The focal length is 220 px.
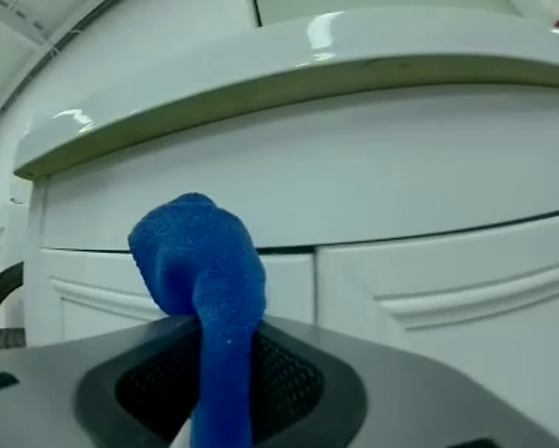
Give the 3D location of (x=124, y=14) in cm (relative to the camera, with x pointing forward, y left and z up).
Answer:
(100.9, 109.6, 164.4)

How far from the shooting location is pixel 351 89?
5.19 inches

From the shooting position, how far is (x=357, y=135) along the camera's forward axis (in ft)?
0.435

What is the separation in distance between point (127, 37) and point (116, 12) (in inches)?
25.11

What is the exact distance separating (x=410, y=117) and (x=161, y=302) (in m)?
0.181

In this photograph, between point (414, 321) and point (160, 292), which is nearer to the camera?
point (160, 292)

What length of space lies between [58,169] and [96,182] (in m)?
0.080

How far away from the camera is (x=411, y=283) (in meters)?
0.123

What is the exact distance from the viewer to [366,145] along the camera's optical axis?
131 mm

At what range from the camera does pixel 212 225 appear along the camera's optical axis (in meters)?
0.105

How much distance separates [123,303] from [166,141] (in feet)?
0.452

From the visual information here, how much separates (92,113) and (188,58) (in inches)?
3.88

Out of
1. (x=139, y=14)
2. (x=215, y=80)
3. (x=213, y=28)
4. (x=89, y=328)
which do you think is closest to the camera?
(x=215, y=80)

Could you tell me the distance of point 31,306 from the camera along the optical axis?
0.162m

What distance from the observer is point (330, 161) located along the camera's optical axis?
0.134 m

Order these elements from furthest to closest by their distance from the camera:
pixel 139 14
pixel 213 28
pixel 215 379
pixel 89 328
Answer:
1. pixel 139 14
2. pixel 213 28
3. pixel 89 328
4. pixel 215 379

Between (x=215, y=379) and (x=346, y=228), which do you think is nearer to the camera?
(x=215, y=379)

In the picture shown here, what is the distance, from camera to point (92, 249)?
154 millimetres

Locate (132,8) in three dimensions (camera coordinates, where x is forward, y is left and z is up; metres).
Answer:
(0.998, 1.022, 1.669)

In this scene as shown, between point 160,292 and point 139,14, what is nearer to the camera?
point 160,292

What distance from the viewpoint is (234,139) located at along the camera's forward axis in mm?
143

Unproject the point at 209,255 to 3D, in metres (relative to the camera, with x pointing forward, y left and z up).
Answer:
(0.098, 0.031, -0.015)

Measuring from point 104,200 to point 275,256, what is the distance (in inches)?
6.21
